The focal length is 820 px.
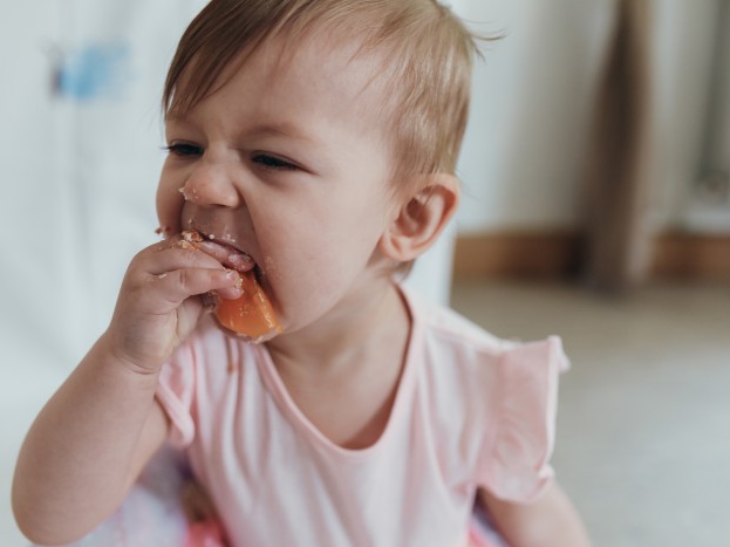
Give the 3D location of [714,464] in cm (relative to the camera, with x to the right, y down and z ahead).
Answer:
(44, 24, 104)

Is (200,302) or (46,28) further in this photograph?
(46,28)

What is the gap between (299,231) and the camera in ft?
1.68

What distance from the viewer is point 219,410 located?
0.63 meters

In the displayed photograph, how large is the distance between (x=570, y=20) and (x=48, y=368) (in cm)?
125

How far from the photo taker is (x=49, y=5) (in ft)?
2.87

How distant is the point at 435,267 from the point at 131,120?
0.39 meters

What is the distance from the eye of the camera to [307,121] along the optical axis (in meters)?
0.50

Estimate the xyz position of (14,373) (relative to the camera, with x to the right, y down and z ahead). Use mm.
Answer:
(-393, 112, 927)

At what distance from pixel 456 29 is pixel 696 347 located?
3.39 ft

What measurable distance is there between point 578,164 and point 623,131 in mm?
161

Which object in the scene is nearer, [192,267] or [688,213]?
[192,267]

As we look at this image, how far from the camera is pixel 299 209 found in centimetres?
51

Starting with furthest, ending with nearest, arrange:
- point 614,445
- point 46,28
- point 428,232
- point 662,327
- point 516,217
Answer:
point 516,217 > point 662,327 > point 614,445 > point 46,28 > point 428,232

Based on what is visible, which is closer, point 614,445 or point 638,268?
point 614,445

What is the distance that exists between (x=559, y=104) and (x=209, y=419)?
4.39 ft

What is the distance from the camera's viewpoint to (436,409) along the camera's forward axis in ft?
2.12

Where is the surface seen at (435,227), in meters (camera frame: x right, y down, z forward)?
(0.05, -0.03, 0.62)

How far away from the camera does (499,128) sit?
1.70 metres

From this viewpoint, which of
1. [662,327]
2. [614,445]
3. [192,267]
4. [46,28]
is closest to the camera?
[192,267]

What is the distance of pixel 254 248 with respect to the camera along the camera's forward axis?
0.51 metres

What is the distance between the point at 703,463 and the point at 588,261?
2.60 feet

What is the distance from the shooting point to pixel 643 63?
5.41ft
